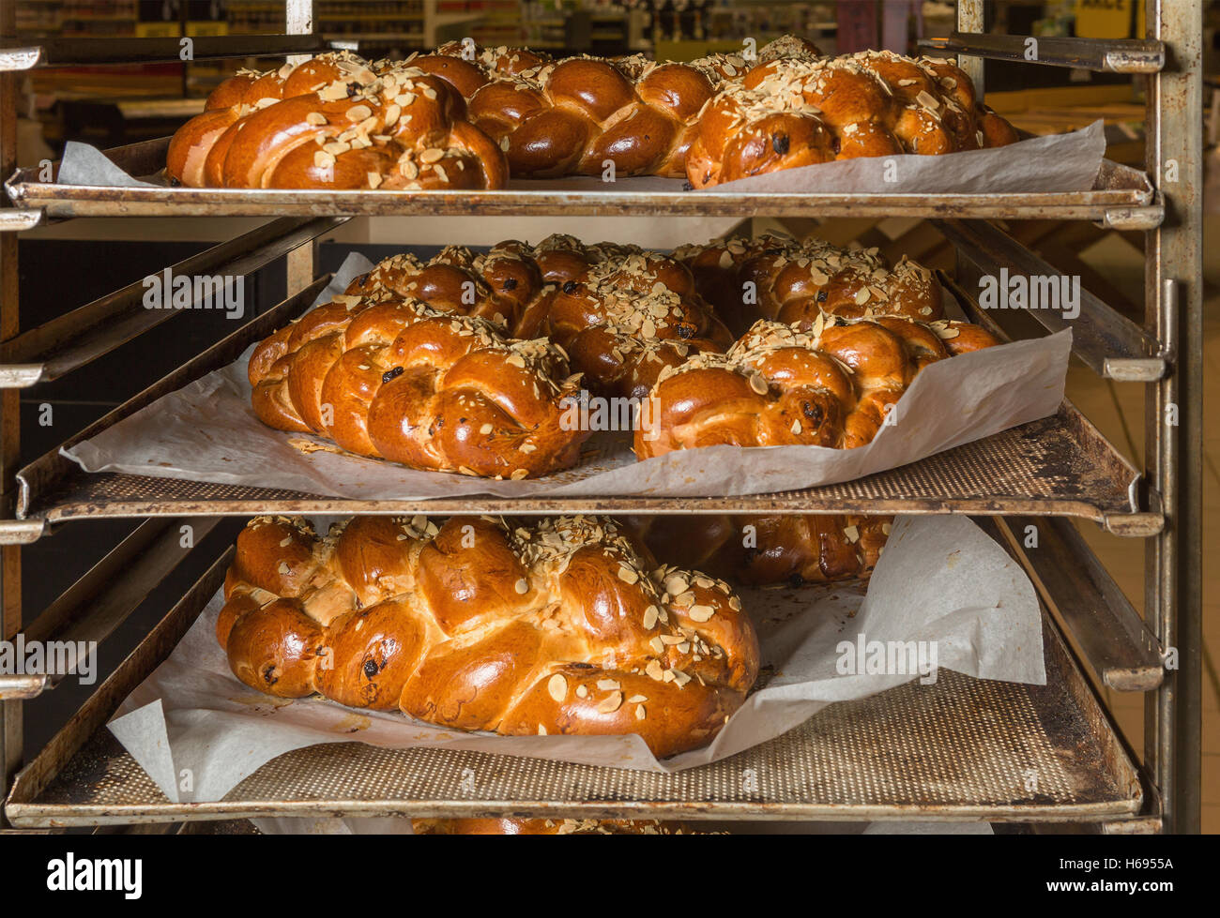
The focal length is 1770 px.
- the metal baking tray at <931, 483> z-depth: 0.743m
